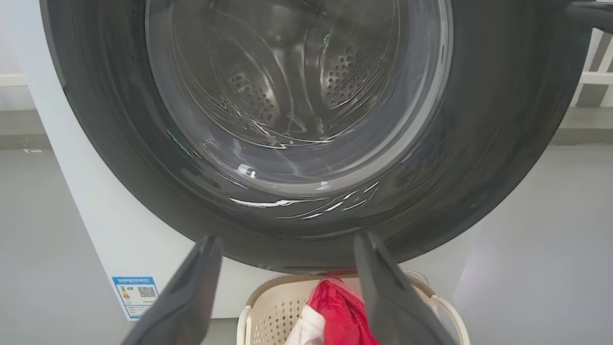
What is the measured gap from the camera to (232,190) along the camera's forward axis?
0.442 metres

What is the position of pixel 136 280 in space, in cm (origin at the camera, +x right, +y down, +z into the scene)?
(-28.0, 17.9, 54.7)

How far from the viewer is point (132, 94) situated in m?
0.383

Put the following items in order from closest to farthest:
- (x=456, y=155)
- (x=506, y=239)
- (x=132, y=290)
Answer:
(x=456, y=155) → (x=132, y=290) → (x=506, y=239)

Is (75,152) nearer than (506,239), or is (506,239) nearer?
(75,152)

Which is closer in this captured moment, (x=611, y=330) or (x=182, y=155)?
(x=182, y=155)

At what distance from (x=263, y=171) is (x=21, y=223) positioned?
82.6 centimetres

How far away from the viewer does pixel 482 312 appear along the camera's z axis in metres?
0.654

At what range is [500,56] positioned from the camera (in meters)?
0.348

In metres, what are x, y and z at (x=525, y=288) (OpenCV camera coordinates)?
(0.448, 0.239, 0.710)

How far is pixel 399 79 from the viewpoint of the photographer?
0.420 m

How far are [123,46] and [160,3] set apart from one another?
0.060m

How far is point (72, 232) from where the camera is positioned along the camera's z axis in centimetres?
83.5

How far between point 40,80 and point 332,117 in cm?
34.8

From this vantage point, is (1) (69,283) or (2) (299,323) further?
(1) (69,283)

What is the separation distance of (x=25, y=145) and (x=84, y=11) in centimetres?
119.5

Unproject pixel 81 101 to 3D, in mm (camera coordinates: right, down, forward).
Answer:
(-242, -77, 360)

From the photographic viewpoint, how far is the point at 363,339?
44.4cm

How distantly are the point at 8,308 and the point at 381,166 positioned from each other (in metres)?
0.777

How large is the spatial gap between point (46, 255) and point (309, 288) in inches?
26.12

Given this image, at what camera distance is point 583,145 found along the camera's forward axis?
1333 millimetres

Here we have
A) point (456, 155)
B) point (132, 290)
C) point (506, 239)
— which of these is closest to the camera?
point (456, 155)

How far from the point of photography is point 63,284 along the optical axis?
2.282ft
